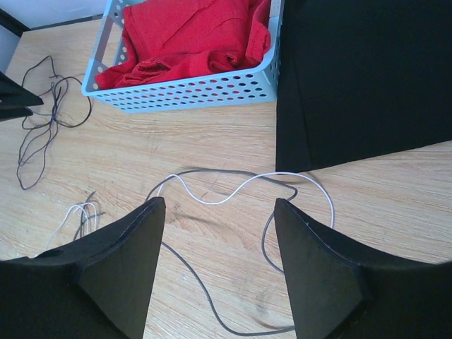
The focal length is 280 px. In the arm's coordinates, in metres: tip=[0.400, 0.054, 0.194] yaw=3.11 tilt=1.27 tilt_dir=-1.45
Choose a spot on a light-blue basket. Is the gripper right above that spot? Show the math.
Light-blue basket: at (253, 85)
Where the gripper would land: (296, 239)
Offset right in the image ≈ -0.021 m
Offset up in the image ≈ 0.167 m
Image right, in the arm's axes = (cos(yaw), sin(yaw)) = (cos(3.11), sin(3.11)) = (-1.000, 0.032)
Image up, in the arm's axes = (-sin(yaw), cos(yaw)) = (-0.032, -1.000)
Move = offset right × image right + offset up × image up = -0.021 × (-1.000, 0.032) + 0.167 × (-0.032, -1.000) = (0.016, -0.168) m
Goal = tip + move = (0.400, 0.054) + (0.016, -0.168) = (0.416, -0.114) m
Distance to move = √(0.016² + (-0.168)²) = 0.169 m
Lined up (within 0.02 m)? 0.169 ≥ 0.02, so no
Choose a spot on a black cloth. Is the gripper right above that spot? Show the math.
Black cloth: at (364, 92)
Where the gripper would land: (296, 239)
Offset right in the image ≈ 0.091 m
Offset up in the image ≈ 0.143 m
Image right, in the arm's axes = (cos(yaw), sin(yaw)) = (cos(3.11), sin(3.11)) = (-1.000, 0.032)
Image up, in the arm's axes = (-sin(yaw), cos(yaw)) = (-0.032, -1.000)
Move = offset right × image right + offset up × image up = 0.091 × (-1.000, 0.032) + 0.143 × (-0.032, -1.000) = (-0.096, -0.140) m
Goal = tip + move = (0.400, 0.054) + (-0.096, -0.140) = (0.304, -0.086) m
Distance to move = √((-0.096)² + (-0.140)²) = 0.170 m
Lined up (within 0.02 m)? 0.170 ≥ 0.02, so no
